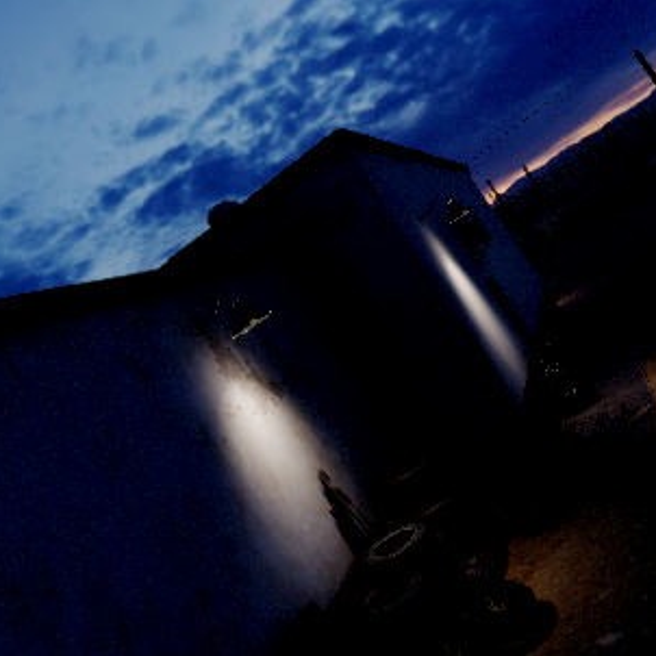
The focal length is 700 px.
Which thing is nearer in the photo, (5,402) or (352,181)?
(5,402)

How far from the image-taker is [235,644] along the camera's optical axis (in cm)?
497

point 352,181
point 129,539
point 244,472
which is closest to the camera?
point 129,539

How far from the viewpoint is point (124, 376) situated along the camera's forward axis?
546 centimetres

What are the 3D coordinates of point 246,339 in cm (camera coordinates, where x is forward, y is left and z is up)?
(757, 93, -14)

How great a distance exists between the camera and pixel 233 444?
6.28 m

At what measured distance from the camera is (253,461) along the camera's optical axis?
6407mm

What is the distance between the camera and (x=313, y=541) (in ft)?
21.6

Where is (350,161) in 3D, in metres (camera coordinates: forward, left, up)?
(9.20, -0.24, 2.17)

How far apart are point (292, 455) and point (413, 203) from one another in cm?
540

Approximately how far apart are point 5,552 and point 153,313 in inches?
114

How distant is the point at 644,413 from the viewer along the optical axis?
9198 millimetres

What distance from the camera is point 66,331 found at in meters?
5.14

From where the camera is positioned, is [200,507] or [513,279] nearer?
[200,507]

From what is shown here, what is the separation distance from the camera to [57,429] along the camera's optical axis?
4.55 meters

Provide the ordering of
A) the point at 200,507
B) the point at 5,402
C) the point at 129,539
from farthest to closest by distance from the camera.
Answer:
the point at 200,507, the point at 129,539, the point at 5,402

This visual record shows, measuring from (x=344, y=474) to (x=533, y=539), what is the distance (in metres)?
1.99

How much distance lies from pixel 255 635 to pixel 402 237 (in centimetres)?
547

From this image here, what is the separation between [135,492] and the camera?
16.0ft

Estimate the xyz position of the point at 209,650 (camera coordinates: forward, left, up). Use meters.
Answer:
(4.72, 0.83, -2.20)

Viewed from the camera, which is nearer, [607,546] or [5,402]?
[5,402]

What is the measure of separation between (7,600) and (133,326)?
2.75 meters

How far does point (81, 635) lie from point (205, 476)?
1899 millimetres
